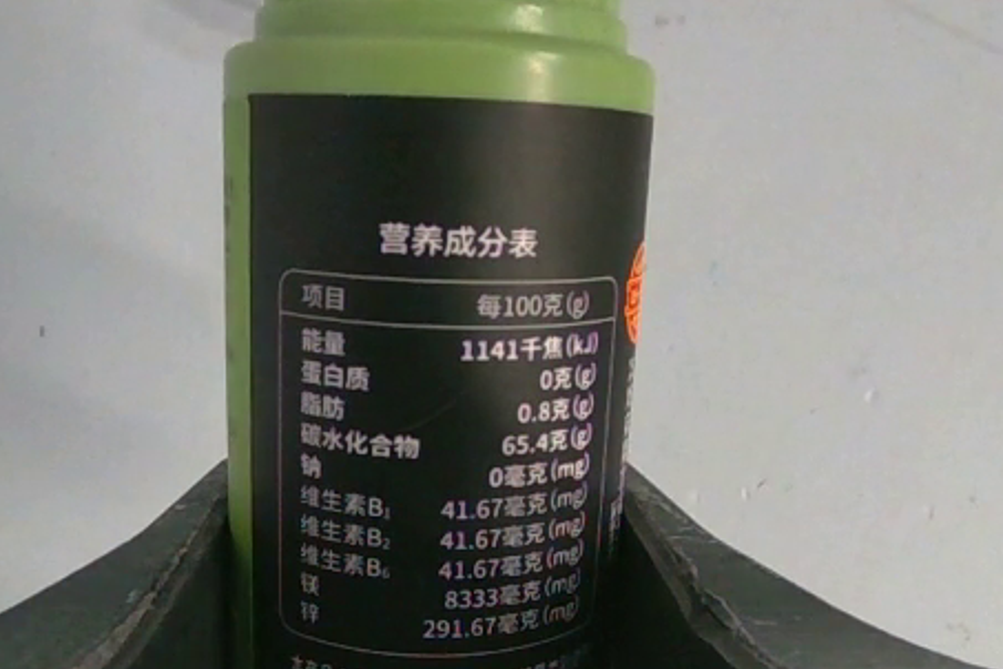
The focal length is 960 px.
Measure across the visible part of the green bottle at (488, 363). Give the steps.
True size ~ 4.4 cm
Endpoints: (229, 352), (631, 370)
Size in pixels = sqrt((631 - 229)**2 + (370 - 352)**2) = 402 px
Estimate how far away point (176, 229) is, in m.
0.258
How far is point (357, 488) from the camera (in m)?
0.096
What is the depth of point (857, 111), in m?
0.254
